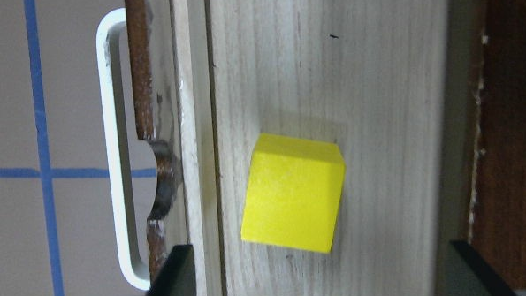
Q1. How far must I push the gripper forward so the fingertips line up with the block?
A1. 5.1 cm

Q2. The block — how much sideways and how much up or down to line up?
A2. left by 0.7 cm and up by 1.2 cm

